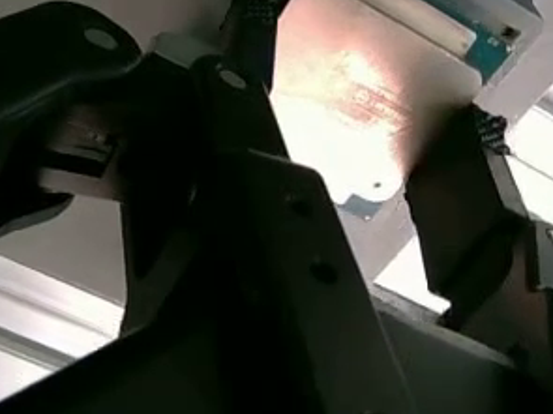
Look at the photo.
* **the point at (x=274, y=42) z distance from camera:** 12.8 centimetres.
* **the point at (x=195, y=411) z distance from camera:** 7.0 centimetres.
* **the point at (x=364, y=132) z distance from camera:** 15.0 centimetres.
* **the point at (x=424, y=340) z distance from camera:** 8.8 centimetres.
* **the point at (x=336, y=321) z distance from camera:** 7.5 centimetres.
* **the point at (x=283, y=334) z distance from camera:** 7.1 centimetres.
